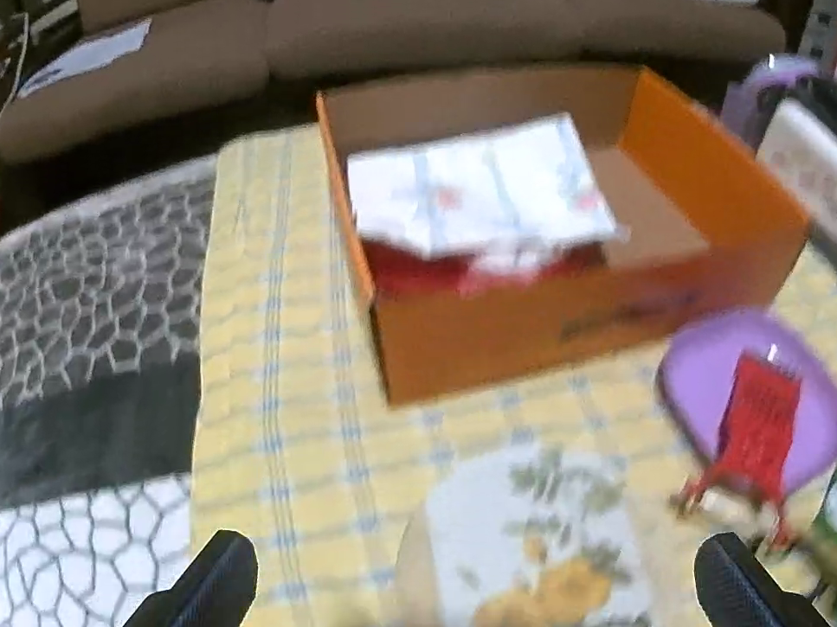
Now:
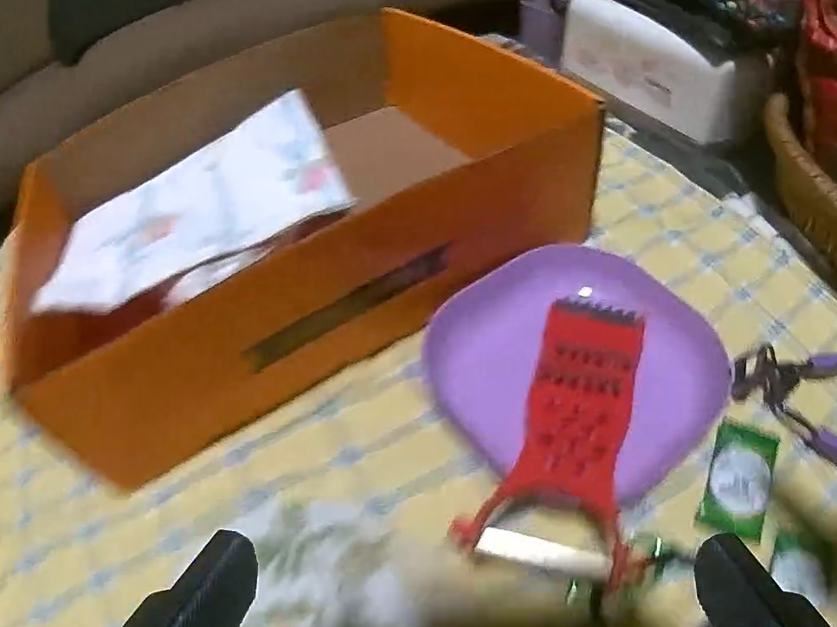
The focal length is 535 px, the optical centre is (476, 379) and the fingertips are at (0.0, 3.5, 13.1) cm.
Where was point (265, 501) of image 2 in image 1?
[529, 439]
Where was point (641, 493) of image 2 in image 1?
[785, 496]
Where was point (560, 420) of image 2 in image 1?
[744, 435]
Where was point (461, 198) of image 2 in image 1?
[704, 264]
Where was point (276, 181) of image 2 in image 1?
[554, 193]
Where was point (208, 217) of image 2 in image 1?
[492, 204]
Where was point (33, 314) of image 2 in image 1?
[361, 237]
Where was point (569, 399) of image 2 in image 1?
[752, 422]
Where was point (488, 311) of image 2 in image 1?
[707, 347]
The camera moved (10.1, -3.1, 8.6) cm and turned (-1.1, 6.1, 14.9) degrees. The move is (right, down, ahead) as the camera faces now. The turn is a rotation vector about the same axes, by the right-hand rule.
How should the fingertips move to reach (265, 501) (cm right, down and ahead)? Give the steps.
Match in image 1: (529, 439)
Lens distortion: too large to triangulate
Estimated depth ≈ 22.3 cm
Right of the camera ≈ -9.5 cm
Down from the camera ≈ 5.5 cm
From the fingertips = (right, down, depth) - fingertips = (-9.5, 5.5, 22.3) - (0.0, 3.5, 13.1) = (-9.5, 2.0, 9.2) cm
Between the fingers? no
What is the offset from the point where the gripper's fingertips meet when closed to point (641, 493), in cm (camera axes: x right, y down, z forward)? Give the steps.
Match in image 1: (785, 496)
Lens distortion: too large to triangulate
Estimated depth ≈ 21.7 cm
Right of the camera ≈ 7.1 cm
Down from the camera ≈ 4.9 cm
From the fingertips = (right, down, depth) - fingertips = (7.1, 4.9, 21.7) - (0.0, 3.5, 13.1) = (7.1, 1.4, 8.6) cm
Between the fingers? no
